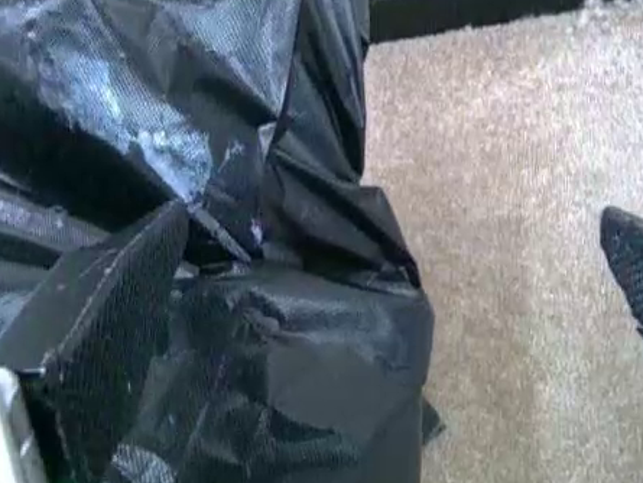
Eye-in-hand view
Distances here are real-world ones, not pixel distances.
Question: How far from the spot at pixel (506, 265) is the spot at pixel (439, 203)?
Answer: 0.081 metres.

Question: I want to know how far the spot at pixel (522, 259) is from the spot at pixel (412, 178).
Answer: 0.127 metres.

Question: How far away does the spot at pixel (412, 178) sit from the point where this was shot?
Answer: 0.476 metres.

